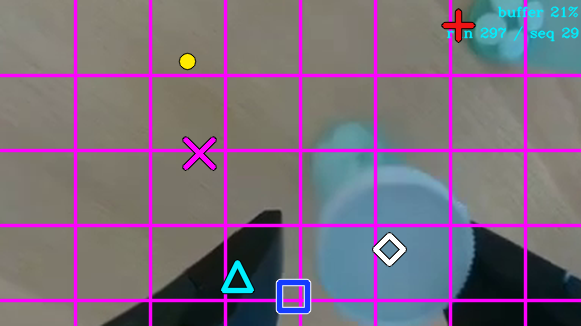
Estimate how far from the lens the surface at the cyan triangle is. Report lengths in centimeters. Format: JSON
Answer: {"value_cm": 7.5}
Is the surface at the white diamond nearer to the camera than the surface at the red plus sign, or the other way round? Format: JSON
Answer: {"value": "surface at the white diamond"}
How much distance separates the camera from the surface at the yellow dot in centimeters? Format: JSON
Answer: {"value_cm": 12.3}
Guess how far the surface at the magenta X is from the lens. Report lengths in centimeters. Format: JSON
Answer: {"value_cm": 12.9}
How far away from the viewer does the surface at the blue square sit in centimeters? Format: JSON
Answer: {"value_cm": 14.3}
